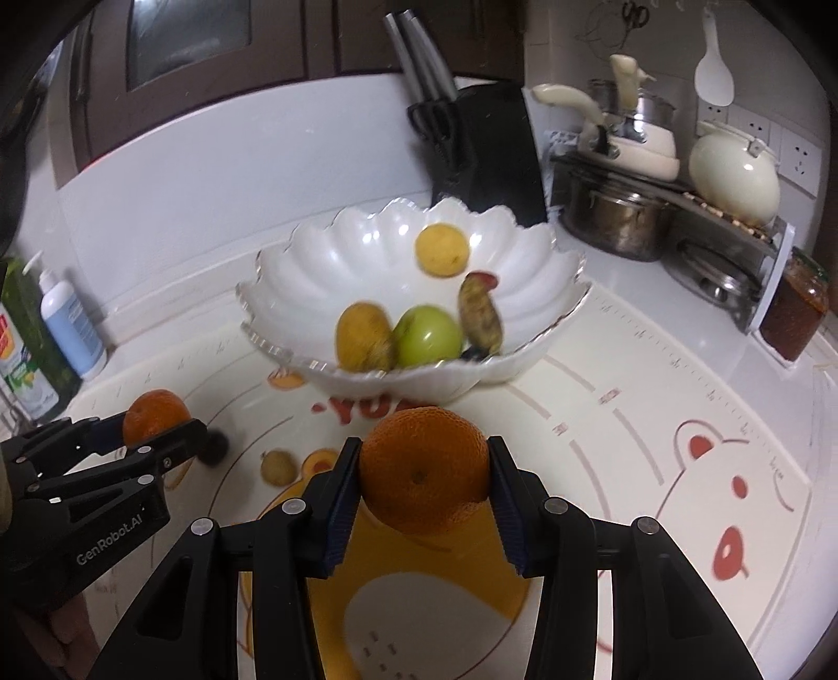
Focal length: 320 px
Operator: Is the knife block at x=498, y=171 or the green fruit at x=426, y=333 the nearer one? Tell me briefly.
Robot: The green fruit.
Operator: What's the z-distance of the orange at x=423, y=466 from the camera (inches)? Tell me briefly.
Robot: Around 3.8 inches.
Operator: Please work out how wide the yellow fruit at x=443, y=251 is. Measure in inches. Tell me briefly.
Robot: Best guess: 2.1 inches.
